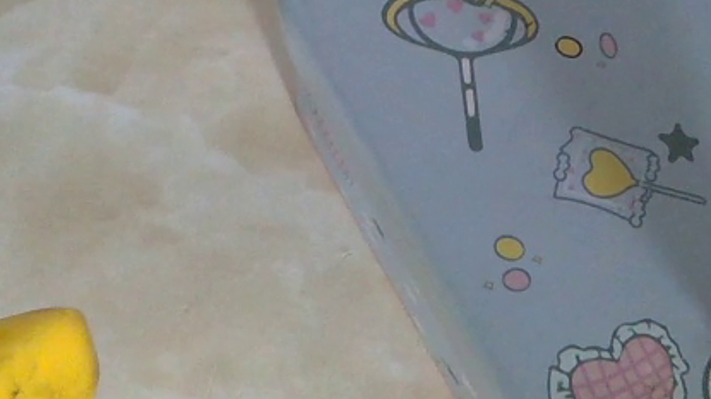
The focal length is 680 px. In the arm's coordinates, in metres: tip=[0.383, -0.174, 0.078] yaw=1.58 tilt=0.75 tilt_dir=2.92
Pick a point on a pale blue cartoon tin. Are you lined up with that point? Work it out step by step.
Pale blue cartoon tin: at (638, 59)
Where the gripper would land if lowered vertically: (367, 325)
Gap right in the picture ≈ 0.029 m
Gap up in the picture ≈ 0.042 m
Picture right, in the arm's axes = (cos(yaw), sin(yaw)) = (cos(1.58), sin(1.58)) = (-0.009, 1.000)
Picture up, in the arm's axes = (-sin(yaw), cos(yaw)) = (-1.000, -0.009)
Move = gap right × picture right + gap up × picture up = 0.029 × (-0.009, 1.000) + 0.042 × (-1.000, -0.009) = (-0.042, 0.029) m
Goal = tip + move = (0.383, -0.174) + (-0.042, 0.029) = (0.341, -0.145) m
Distance to move = √((-0.042)² + 0.029²) = 0.051 m
Lined up (within 0.02 m)? 0.051 ≥ 0.02, so no
